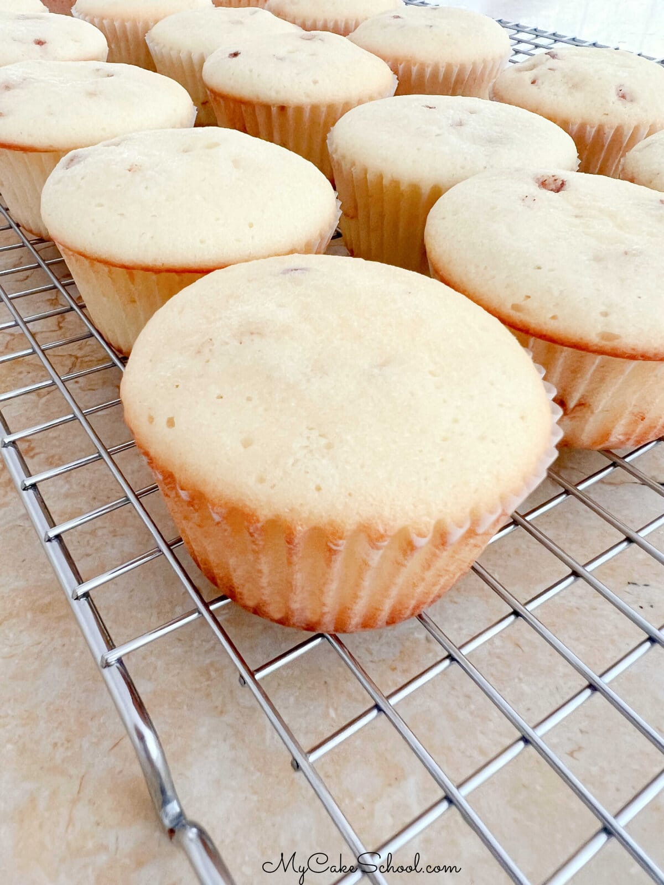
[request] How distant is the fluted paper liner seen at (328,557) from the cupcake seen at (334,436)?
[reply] 0.8 inches
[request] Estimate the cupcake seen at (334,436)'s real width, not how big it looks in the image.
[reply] 2.8 inches
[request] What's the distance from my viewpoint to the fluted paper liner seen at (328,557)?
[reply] 5.9 inches
